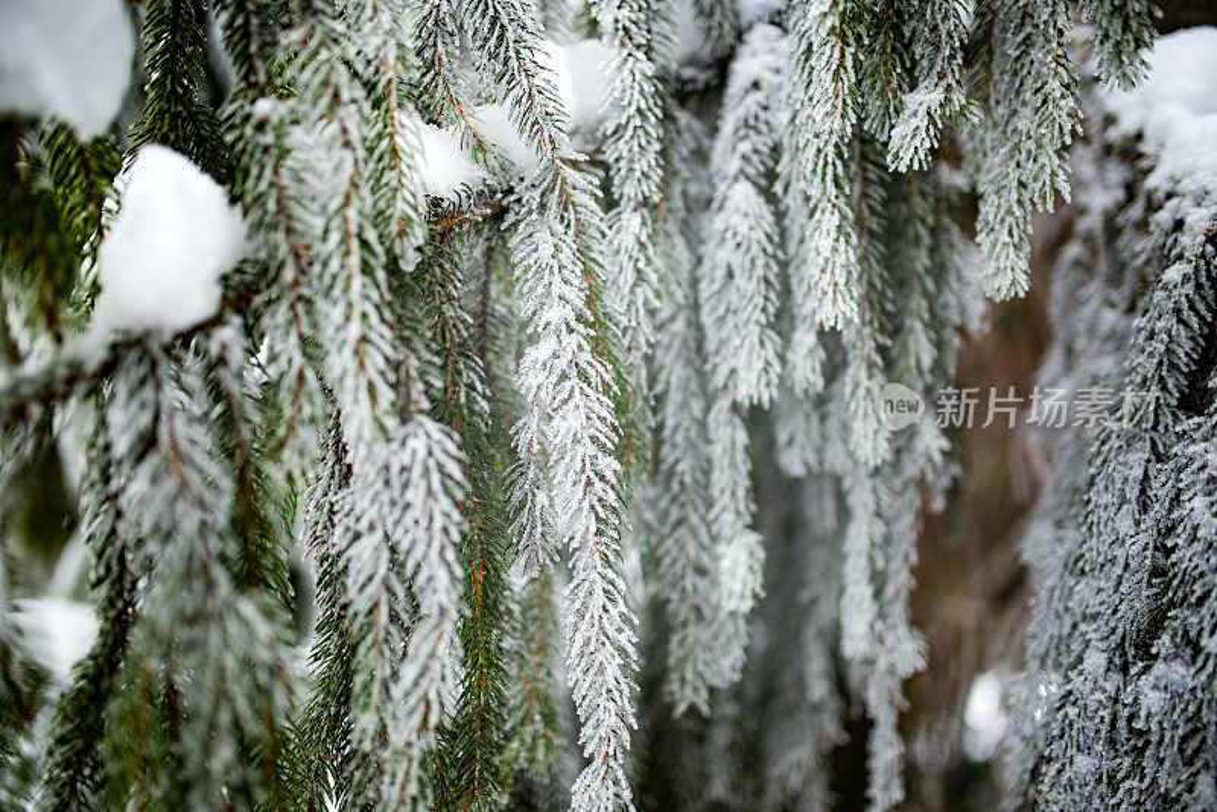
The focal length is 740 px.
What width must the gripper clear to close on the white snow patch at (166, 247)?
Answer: 85 millimetres
